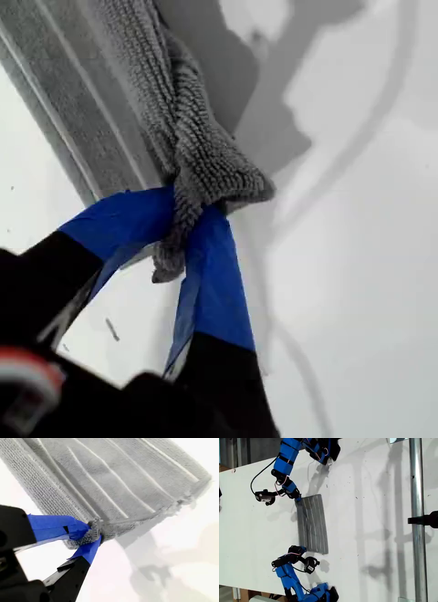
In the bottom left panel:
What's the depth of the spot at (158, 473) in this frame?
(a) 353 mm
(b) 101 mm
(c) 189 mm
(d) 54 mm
(c)
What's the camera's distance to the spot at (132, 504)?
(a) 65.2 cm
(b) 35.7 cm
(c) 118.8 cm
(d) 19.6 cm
(d)
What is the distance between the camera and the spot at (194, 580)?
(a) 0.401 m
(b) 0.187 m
(b)
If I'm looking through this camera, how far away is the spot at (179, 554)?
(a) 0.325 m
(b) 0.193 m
(b)
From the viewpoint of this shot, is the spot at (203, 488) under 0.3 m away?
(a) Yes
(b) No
(a)
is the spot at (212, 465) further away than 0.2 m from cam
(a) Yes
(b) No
(b)
